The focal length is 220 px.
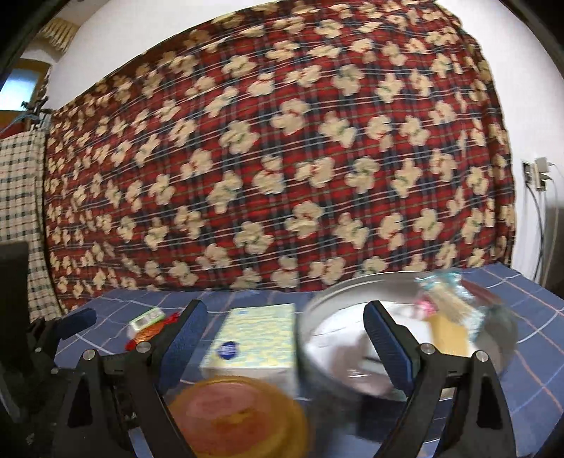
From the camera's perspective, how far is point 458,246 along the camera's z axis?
0.405 meters

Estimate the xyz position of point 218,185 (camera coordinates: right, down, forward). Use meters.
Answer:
(-0.133, -0.115, 0.413)

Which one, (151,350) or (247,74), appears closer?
(151,350)

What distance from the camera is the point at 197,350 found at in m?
0.273

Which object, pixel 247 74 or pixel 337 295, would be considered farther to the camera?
pixel 247 74

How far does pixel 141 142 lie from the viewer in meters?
0.414

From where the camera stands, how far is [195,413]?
0.116 meters

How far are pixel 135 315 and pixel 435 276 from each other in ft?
1.830

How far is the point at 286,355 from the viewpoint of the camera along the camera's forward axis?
188 mm

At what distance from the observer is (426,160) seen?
14.85 inches

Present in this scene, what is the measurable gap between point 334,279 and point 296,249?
109mm

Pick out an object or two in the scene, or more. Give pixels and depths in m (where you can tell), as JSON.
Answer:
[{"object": "yellow-patterned tissue pack", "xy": [258, 335], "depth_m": 0.222}, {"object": "yellow sponge", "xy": [447, 333], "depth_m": 0.149}, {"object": "round metal tin", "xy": [508, 337]}, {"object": "round gold lid", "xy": [239, 420], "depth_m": 0.113}]

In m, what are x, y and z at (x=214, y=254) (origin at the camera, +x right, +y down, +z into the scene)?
(-0.152, 0.026, 0.455)

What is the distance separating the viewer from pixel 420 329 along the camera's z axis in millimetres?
148

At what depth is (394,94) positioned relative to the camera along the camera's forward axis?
13.81 inches

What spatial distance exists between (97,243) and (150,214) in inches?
12.62

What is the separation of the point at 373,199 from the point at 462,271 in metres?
0.302
